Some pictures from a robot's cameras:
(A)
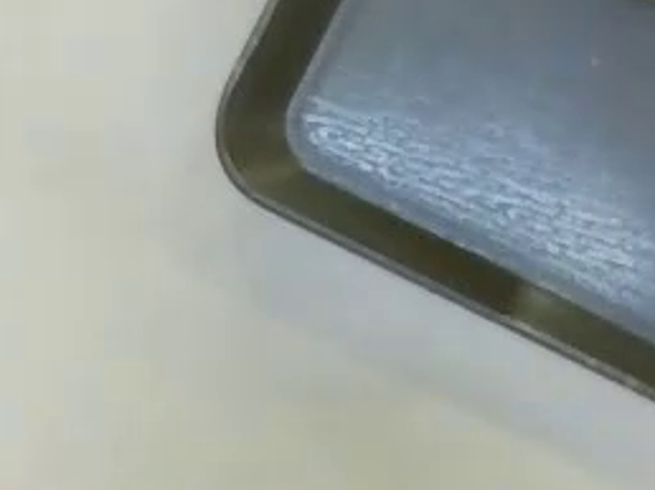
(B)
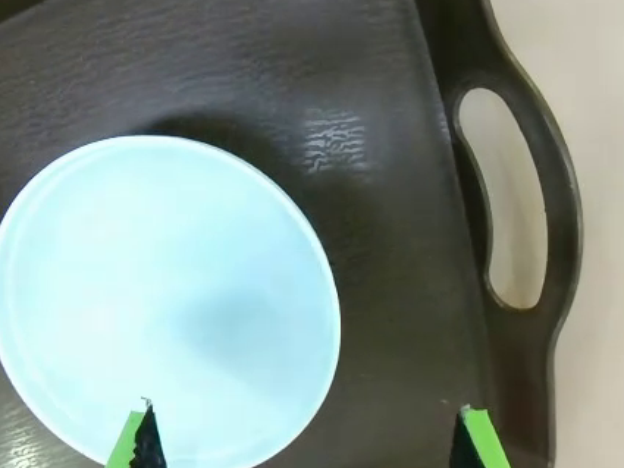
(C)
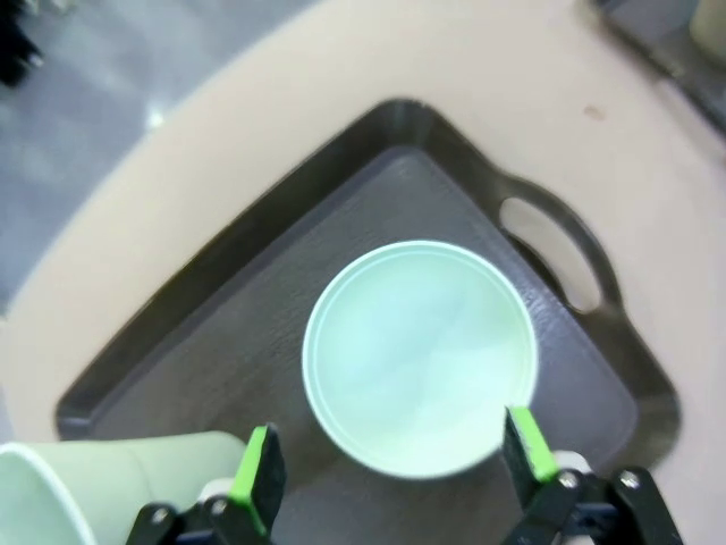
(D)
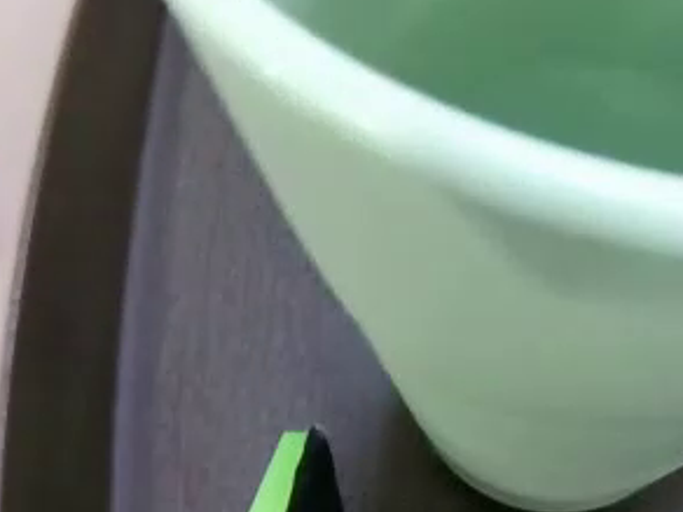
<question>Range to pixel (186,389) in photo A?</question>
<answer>about 13.7 inches</answer>
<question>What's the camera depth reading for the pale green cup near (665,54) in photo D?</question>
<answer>about 5.0 inches</answer>
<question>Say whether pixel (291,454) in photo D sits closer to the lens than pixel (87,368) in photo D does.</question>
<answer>yes</answer>
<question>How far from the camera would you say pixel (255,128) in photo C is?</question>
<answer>about 11.8 inches</answer>
